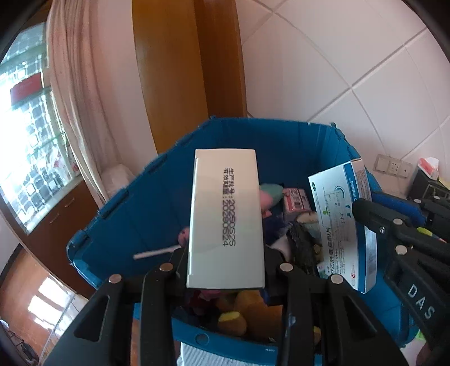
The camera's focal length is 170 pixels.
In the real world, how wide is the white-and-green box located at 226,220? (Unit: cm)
approx. 3.5 centimeters
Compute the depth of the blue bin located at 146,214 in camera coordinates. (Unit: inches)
approx. 11.0 inches
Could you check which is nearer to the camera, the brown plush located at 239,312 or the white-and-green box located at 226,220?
the white-and-green box
